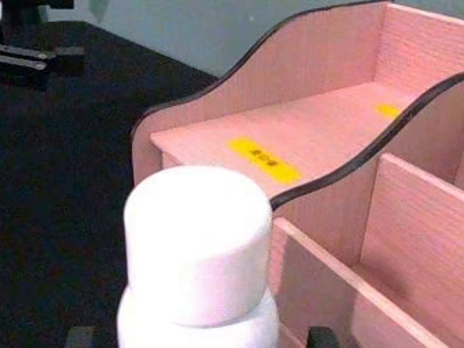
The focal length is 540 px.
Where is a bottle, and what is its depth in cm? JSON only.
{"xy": [196, 322], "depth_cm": 12.5}
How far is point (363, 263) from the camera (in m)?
0.256
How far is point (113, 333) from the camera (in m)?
0.286
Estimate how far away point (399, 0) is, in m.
0.416
